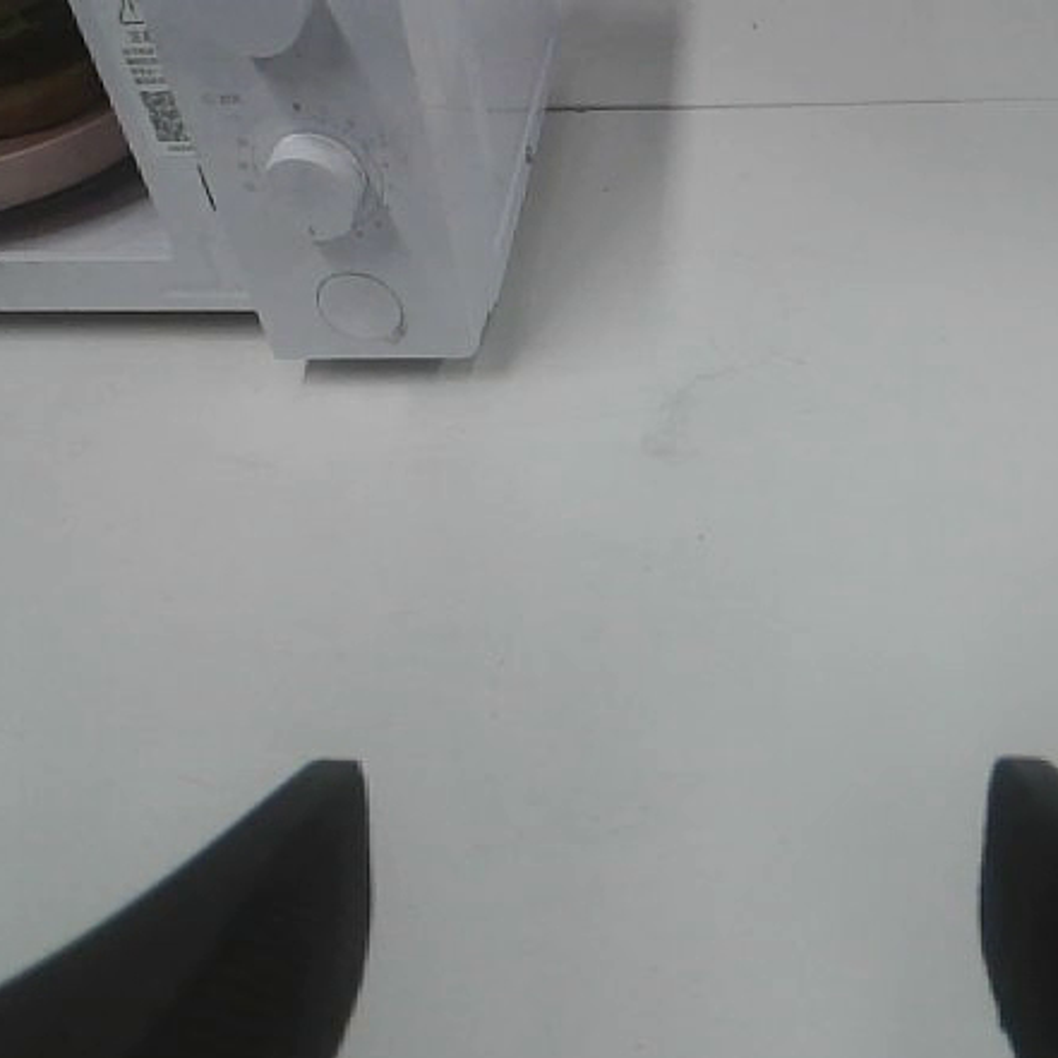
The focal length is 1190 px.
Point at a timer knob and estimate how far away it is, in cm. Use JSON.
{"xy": [317, 181], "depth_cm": 45.0}
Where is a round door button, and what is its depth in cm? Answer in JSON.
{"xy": [358, 305], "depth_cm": 51.2}
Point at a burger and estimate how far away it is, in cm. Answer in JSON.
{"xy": [1, 70], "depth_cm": 58.0}
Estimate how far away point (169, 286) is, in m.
0.552
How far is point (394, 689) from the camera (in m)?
0.433
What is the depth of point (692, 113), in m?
0.693
